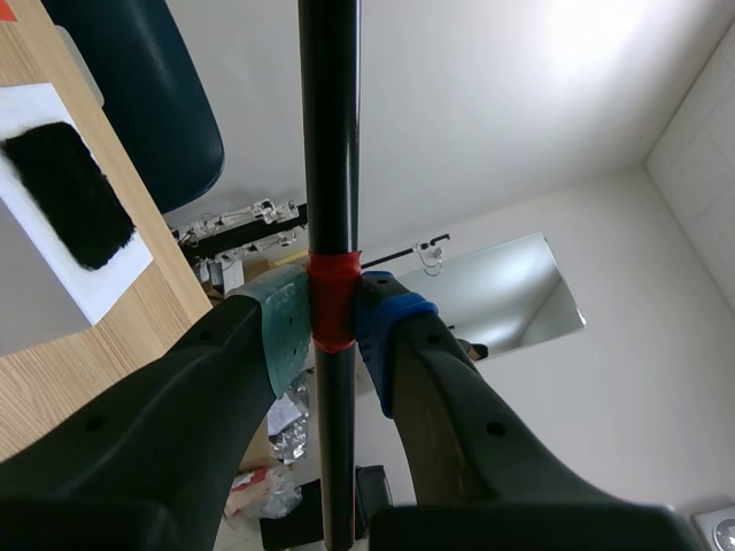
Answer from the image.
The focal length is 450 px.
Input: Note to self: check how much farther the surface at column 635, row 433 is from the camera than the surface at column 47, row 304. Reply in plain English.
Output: Looks like 1.99 metres.
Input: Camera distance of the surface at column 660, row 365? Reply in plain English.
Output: About 2.35 metres.
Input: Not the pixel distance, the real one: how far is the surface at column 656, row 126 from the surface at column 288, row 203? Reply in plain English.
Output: Somewhere around 1.93 metres.
